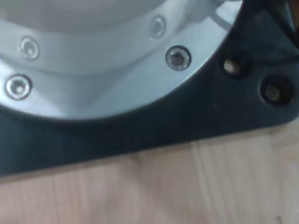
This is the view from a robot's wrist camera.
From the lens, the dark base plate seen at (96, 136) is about 183 mm away.
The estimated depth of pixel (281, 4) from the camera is 199 mm.
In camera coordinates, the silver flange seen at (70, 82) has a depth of 173 mm.
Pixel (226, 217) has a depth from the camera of 186 mm.
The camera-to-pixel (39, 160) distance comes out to 179 mm.
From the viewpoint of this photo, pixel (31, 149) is 180 mm away.
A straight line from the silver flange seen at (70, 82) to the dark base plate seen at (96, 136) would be 23 mm long.
